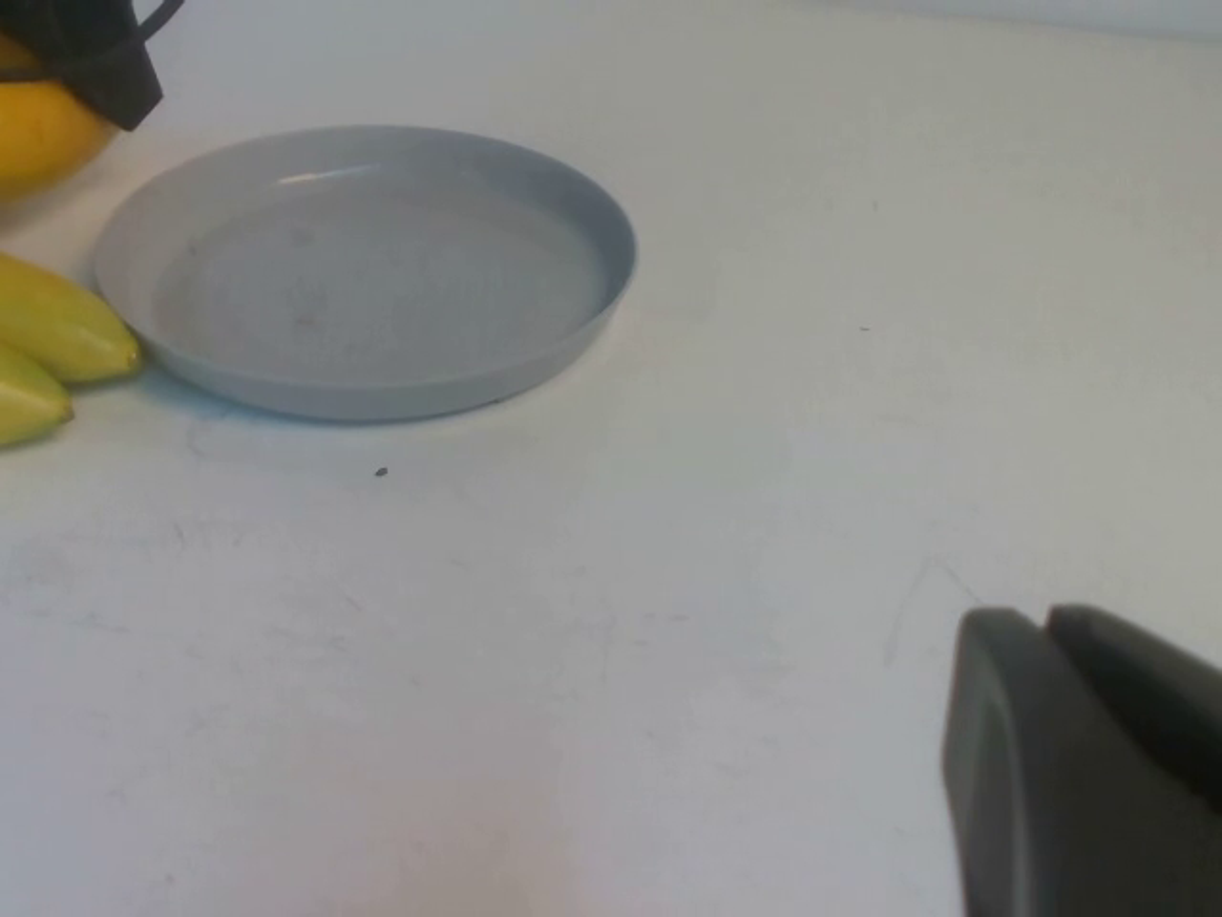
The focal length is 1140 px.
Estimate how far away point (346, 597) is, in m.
0.328
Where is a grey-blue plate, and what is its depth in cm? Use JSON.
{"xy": [363, 268], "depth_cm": 45.6}
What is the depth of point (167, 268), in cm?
44.3
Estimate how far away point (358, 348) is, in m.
0.416
